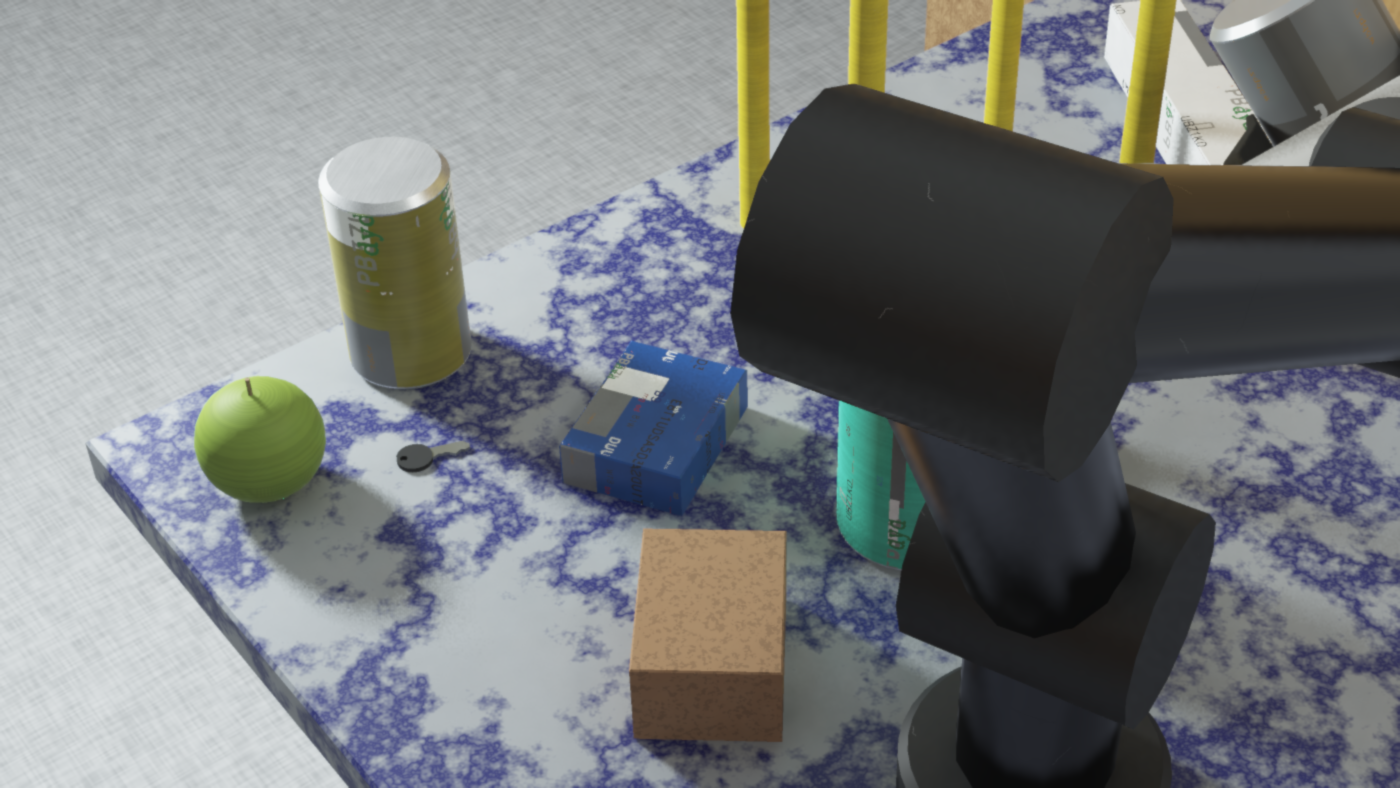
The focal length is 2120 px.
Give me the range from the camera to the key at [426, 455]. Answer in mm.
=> Close to 1082 millimetres.
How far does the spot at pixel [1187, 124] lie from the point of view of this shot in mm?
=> The spot at pixel [1187, 124] sits about 1222 millimetres away.
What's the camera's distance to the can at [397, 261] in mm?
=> It's roughly 1064 millimetres from the lens.
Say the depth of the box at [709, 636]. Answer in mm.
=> Somewhere near 925 millimetres.
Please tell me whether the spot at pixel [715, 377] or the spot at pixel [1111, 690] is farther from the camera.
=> Probably the spot at pixel [715, 377].
